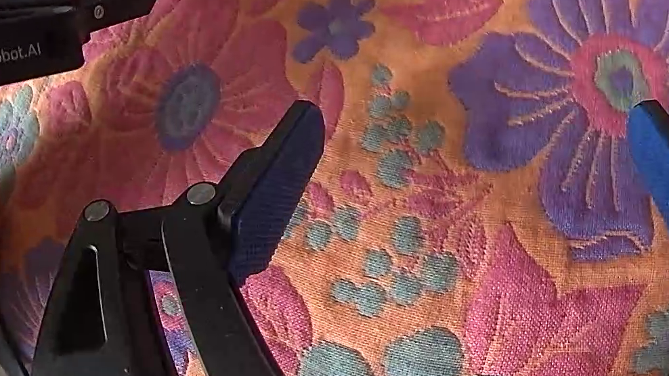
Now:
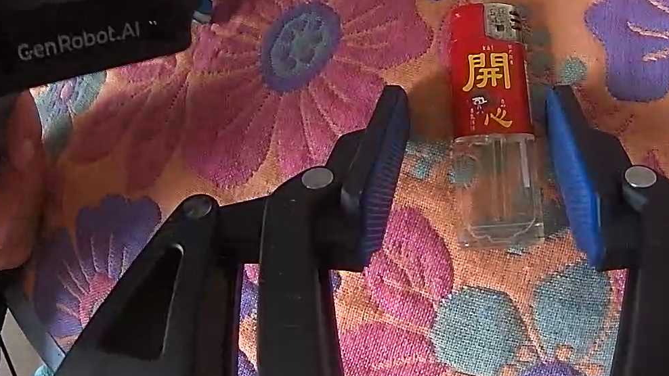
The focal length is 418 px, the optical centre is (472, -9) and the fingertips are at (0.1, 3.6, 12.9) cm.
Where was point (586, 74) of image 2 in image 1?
[443, 141]
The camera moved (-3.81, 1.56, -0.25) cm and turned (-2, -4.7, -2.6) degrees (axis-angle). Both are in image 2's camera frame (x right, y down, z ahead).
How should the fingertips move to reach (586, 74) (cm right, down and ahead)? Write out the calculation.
Same point in image 1: (443, 141)
Lens distortion: small
Without the rotation = (443, 141) rotated by (2, 4.7, 2.6) degrees = (471, 124)
Parallax in x = 471 - 586 = -115 px
Pixels from centre = 471 - 472 = -1 px
Depth = (focal length * move right - pixels from centre * move ahead) / parallax = (418 * (-3.81) - (-1) * (-0.25)) / (-115) = (-1592.58 - 0.25) / (-115) = -1592.83 / (-115) = 13.9 cm
Right of the camera = (x - centre x) * depth / focal length = (586 - 472) * 13.9 / 418 = 3.8 cm
Down from the camera = (y - centre y) * depth / focal length = (74 - (-9)) * 13.9 / 418 = 2.8 cm
From the fingertips = (right, down, depth) - fingertips = (3.8, 2.8, 13.9) - (0.1, 3.6, 12.9) = (3.7, -0.8, 1.0) cm
Would the fingertips close on that exact spot? maybe
